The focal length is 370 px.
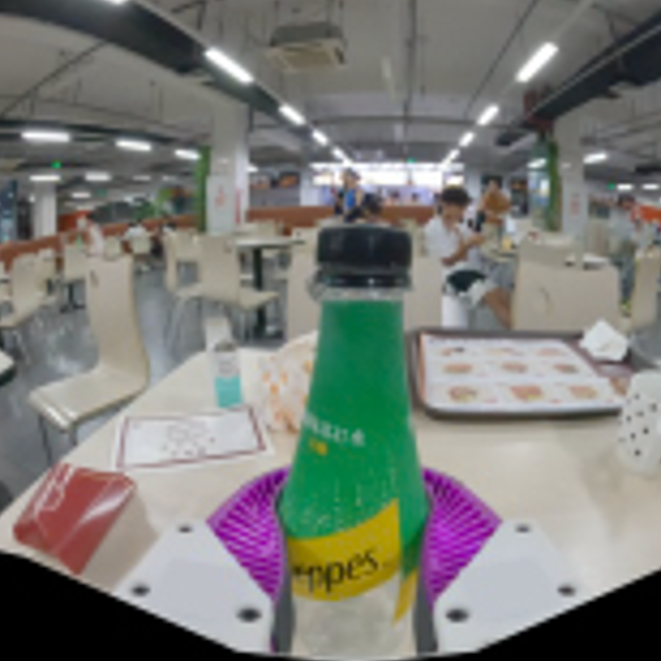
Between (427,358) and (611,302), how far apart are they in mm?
590

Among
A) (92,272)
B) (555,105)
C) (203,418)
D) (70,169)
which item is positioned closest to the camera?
(203,418)

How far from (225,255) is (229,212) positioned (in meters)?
4.655

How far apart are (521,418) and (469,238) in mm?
2208

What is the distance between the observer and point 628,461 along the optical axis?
10.20 inches

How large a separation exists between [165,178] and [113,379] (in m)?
7.779

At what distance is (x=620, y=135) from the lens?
476.9cm

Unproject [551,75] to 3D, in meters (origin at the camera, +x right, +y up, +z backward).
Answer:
(3.269, 3.900, -3.900)

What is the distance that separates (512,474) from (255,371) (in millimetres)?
367

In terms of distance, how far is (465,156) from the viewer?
6988 mm

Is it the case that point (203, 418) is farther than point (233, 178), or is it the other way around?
point (233, 178)

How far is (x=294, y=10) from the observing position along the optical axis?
3.160 m

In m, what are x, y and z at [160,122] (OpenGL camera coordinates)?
(-3.491, 4.120, -6.093)

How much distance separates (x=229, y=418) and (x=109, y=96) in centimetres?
667.3

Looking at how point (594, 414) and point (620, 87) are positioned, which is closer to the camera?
point (594, 414)

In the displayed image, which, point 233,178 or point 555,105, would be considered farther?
point 233,178

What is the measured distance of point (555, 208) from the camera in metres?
5.436

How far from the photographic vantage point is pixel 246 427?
0.391 meters

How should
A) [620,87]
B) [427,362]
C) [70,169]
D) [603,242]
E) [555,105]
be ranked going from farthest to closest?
1. [70,169]
2. [603,242]
3. [555,105]
4. [620,87]
5. [427,362]

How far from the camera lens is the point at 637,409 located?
254 mm

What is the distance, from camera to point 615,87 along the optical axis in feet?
9.429

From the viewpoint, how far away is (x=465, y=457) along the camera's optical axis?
327mm

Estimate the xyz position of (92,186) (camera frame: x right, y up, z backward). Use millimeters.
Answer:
(-5372, 3127, -6604)
